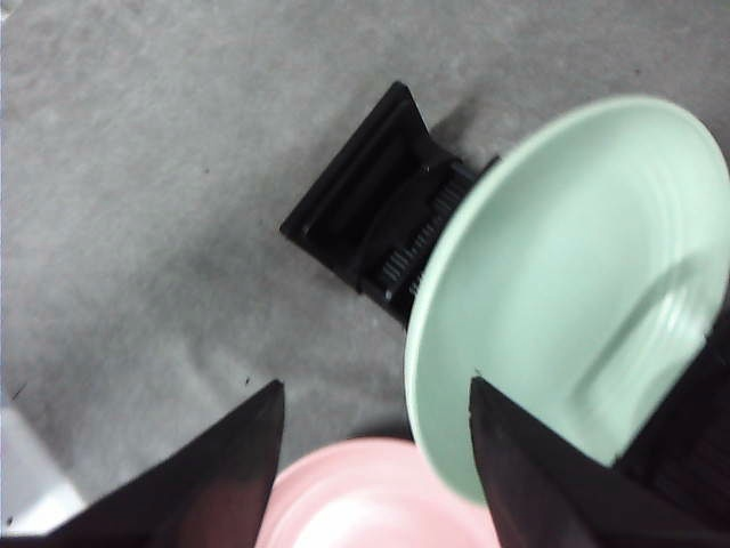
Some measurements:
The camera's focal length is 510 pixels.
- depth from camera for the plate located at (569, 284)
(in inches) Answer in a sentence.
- Seen from the camera, the plate located at (569, 284) lies at a depth of 10.1 inches.
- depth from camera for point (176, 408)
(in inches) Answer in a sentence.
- Seen from the camera, point (176, 408) lies at a depth of 15.2 inches.
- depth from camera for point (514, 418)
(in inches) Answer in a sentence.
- Seen from the camera, point (514, 418) lies at a depth of 3.8 inches.
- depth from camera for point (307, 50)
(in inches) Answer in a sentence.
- Seen from the camera, point (307, 50) lies at a depth of 16.9 inches.
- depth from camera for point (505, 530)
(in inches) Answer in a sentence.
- Seen from the camera, point (505, 530) lies at a depth of 3.8 inches.
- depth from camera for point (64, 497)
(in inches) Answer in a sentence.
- Seen from the camera, point (64, 497) lies at a depth of 15.5 inches.
